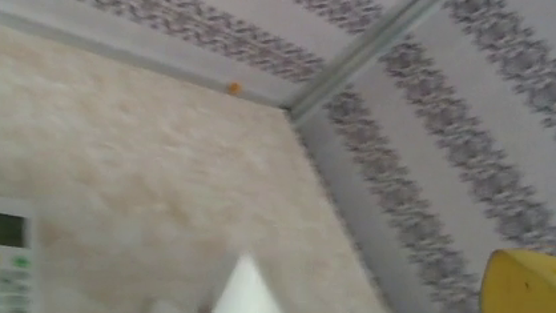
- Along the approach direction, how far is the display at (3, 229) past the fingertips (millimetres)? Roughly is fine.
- The display at (3, 229) is 237 millimetres ahead.
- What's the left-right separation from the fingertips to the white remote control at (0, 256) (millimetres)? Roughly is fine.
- About 161 millimetres to the left, I think.
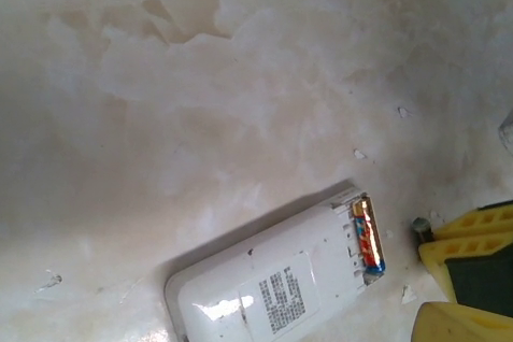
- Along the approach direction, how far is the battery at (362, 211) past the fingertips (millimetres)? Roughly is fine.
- The battery at (362, 211) is 126 millimetres ahead.
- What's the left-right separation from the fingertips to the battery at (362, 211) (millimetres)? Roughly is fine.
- About 87 millimetres to the right, I think.
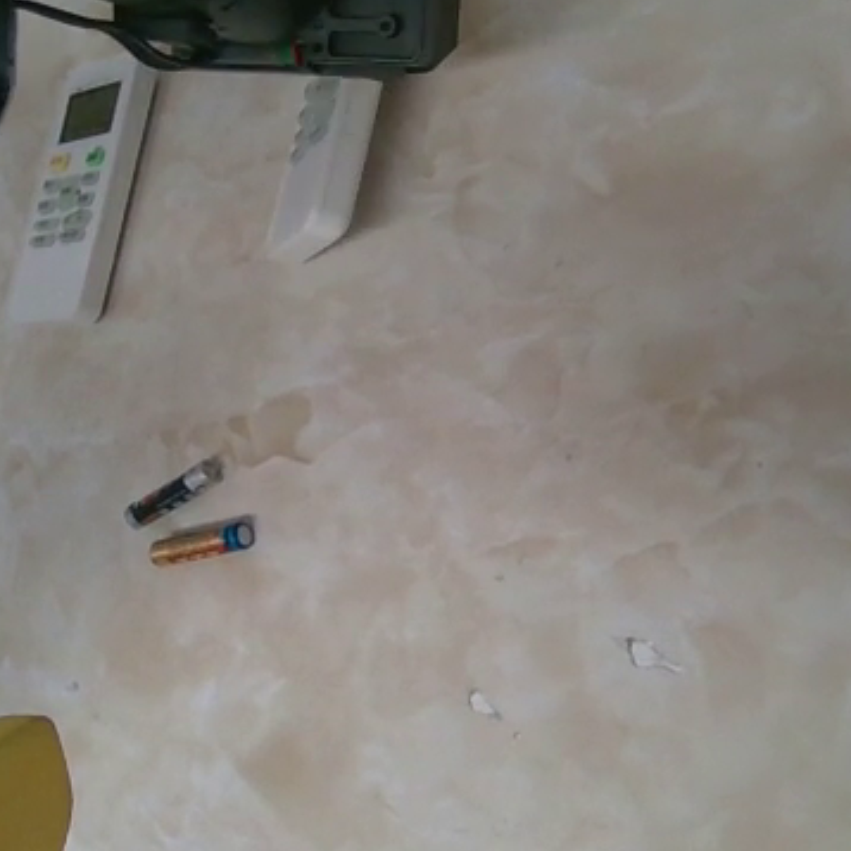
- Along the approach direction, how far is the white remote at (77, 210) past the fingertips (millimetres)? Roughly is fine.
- The white remote at (77, 210) is 342 millimetres ahead.
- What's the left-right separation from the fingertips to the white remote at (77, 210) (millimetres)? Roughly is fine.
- About 172 millimetres to the left, I think.
